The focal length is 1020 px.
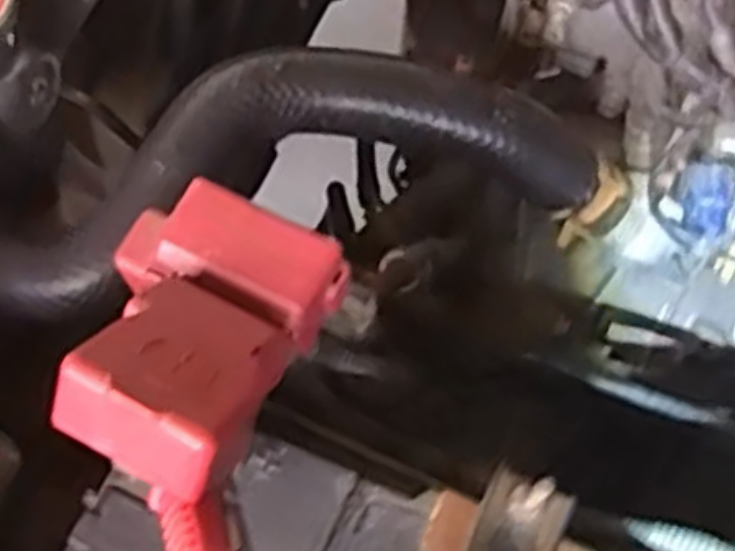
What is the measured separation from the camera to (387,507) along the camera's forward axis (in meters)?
0.319

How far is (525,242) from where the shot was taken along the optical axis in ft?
2.212

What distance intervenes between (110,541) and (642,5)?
28.9cm

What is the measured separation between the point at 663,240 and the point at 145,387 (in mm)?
318

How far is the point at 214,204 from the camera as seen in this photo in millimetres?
317

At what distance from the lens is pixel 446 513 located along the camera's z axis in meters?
0.317

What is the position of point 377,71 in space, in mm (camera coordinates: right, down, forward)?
(4, -89, 454)

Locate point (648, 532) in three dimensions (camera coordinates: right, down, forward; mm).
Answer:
(98, 90, 360)

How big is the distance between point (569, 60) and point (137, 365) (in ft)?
1.260

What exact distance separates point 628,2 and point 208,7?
323 mm

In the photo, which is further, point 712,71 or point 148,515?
point 712,71

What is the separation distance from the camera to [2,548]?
486mm

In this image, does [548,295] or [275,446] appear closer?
[275,446]

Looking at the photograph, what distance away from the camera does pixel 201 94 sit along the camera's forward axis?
429 mm

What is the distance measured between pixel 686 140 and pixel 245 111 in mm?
190

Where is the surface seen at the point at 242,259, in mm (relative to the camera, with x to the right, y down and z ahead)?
(-38, -5, 310)

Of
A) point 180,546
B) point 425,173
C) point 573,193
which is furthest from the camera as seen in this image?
point 425,173

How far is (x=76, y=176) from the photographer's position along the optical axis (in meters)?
0.612

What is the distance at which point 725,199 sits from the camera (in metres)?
0.445

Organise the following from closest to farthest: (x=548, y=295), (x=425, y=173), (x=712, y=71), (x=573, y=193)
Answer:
(x=712, y=71), (x=573, y=193), (x=425, y=173), (x=548, y=295)

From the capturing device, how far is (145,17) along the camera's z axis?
63.9 cm

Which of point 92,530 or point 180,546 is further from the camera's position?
point 92,530

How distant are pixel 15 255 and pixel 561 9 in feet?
0.942
